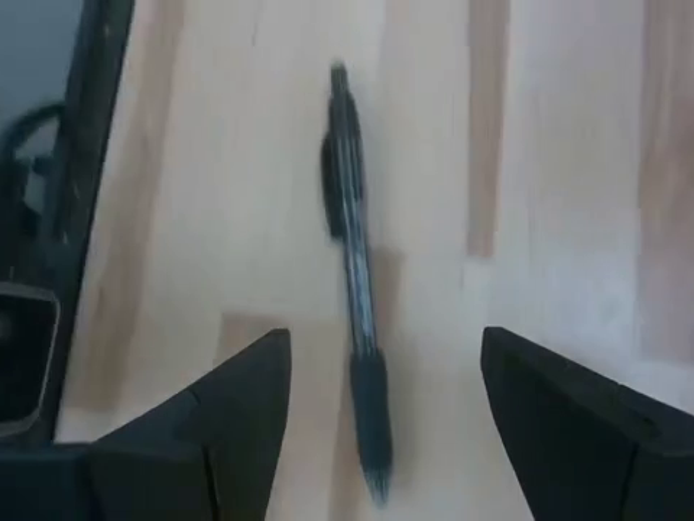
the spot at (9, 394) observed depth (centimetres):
13.7
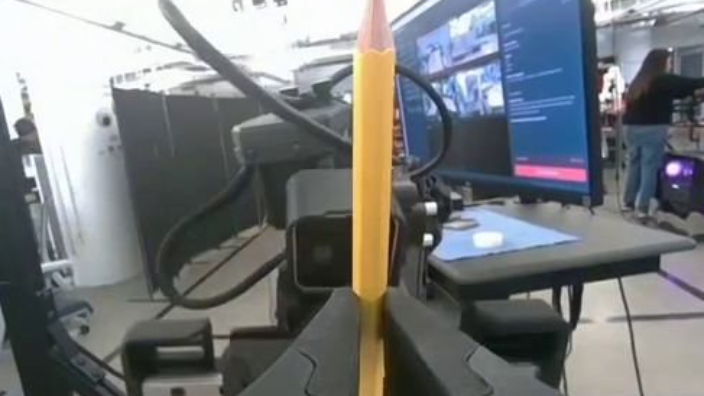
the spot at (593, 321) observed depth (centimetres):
287.0
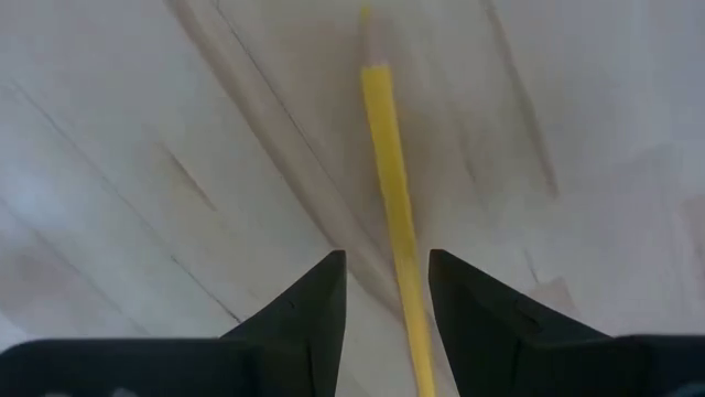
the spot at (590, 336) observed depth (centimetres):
5.8
